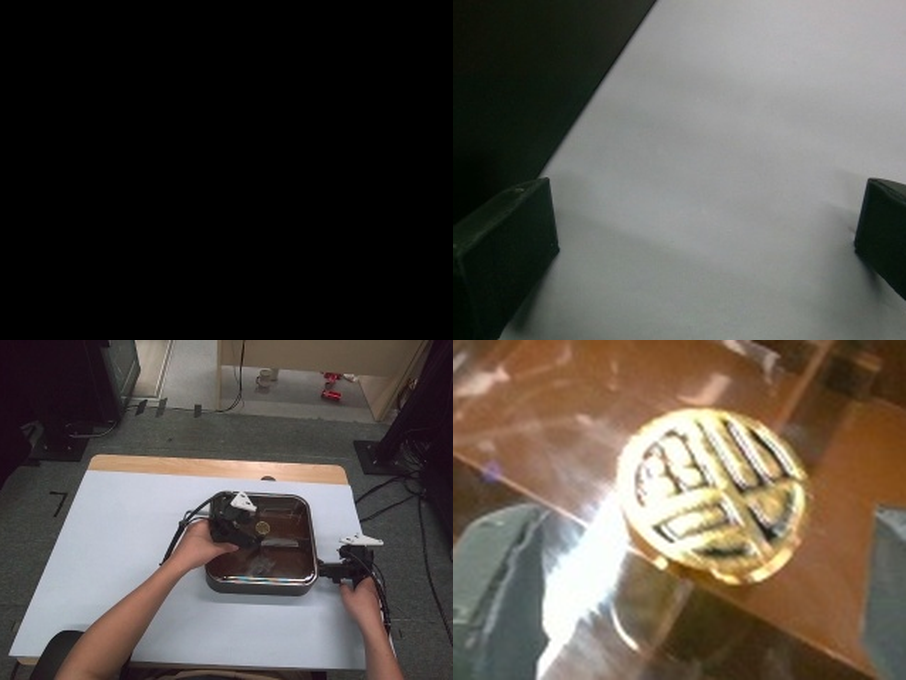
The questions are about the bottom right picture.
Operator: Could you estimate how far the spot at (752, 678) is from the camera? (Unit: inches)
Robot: roughly 6.9in
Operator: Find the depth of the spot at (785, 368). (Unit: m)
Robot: roughly 0.246m
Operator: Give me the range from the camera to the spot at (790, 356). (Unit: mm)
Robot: roughly 242mm
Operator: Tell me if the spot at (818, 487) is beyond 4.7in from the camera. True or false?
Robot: true
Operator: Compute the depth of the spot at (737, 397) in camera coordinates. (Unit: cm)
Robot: roughly 23.8cm
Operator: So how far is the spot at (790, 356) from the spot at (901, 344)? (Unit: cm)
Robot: roughly 3.9cm
